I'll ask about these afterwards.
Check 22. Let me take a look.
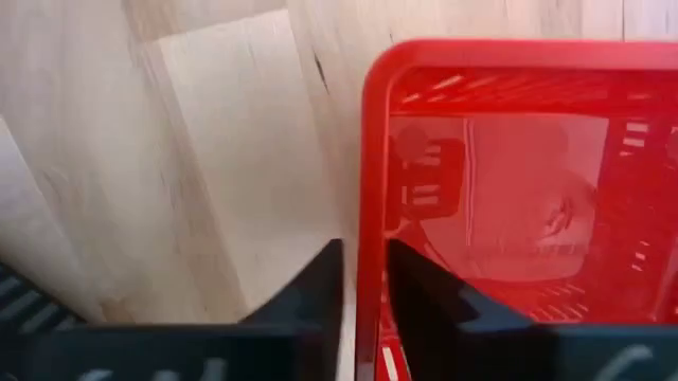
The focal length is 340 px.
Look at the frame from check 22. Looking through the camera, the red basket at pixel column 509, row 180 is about 11.6 centimeters away.
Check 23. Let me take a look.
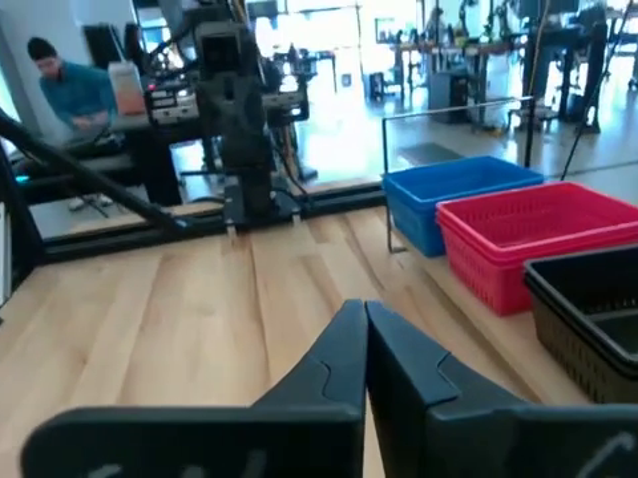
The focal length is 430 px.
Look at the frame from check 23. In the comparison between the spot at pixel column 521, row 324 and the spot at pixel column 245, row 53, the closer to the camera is the spot at pixel column 521, row 324.
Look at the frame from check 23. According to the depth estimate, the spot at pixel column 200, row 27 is 48.0 centimeters from the camera.
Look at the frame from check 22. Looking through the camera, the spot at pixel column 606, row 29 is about 11.3 centimeters away.
